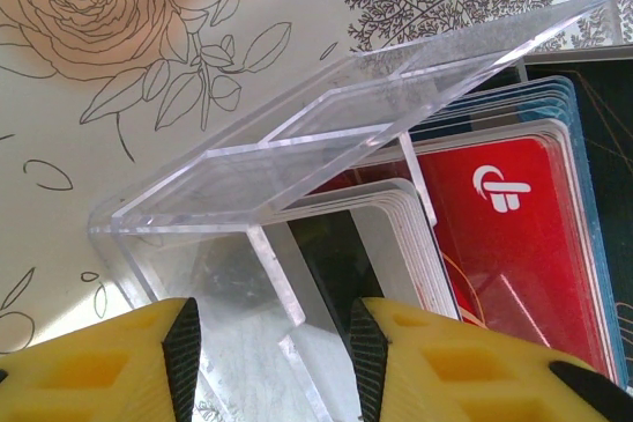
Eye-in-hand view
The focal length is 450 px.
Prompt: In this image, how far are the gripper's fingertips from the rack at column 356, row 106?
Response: Roughly 2.0 in.

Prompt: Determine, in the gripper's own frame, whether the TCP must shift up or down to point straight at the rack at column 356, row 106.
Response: Up.

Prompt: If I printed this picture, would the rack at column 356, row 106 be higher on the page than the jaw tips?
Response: Yes.

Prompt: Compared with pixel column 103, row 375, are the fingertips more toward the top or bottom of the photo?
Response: Top.

